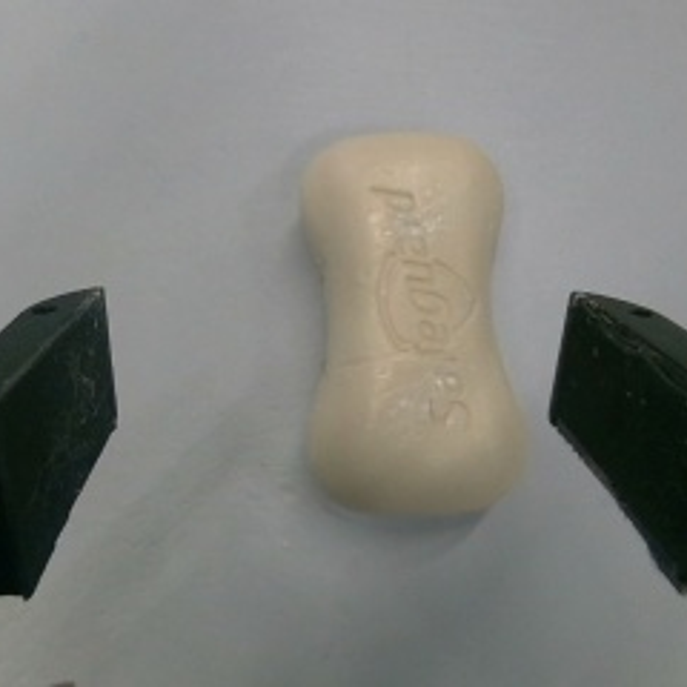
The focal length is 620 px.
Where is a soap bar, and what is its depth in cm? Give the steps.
Location: (419, 436)
Opposite edges: (410, 134), (419, 512)
Size in pixels = sqrt((419 - 410)**2 + (512 - 134)**2) = 378 px
True size ~ 8.9 cm
Distance = focal length * true size / size in pixels = 620 * 8.9 / 378 = 14.6 cm
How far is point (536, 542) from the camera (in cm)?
16.0
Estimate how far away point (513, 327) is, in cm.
17.1
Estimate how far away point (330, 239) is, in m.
0.148
